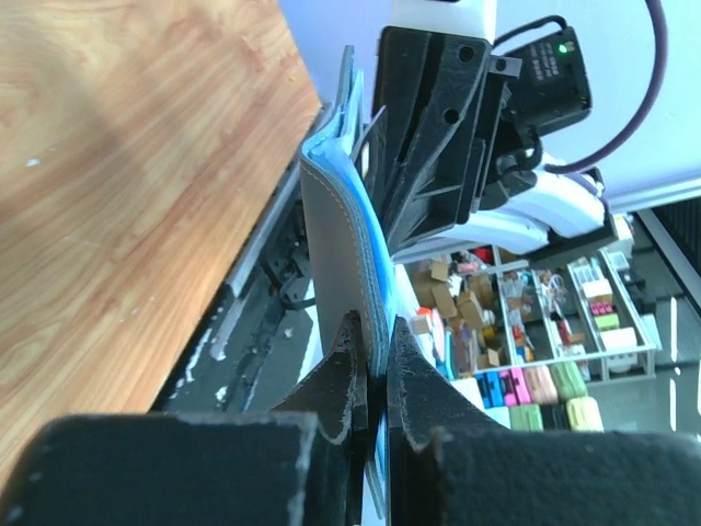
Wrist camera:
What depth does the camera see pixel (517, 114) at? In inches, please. 12.5 inches from the camera.
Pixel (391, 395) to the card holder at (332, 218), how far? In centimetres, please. About 5.6 centimetres, straight-line.
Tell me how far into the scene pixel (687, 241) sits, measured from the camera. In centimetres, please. 470.2 centimetres.
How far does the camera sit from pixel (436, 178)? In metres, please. Depth: 0.263 metres.
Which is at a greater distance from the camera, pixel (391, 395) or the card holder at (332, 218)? The card holder at (332, 218) is the farther one.
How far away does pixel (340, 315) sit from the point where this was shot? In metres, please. I'd say 0.134 metres.
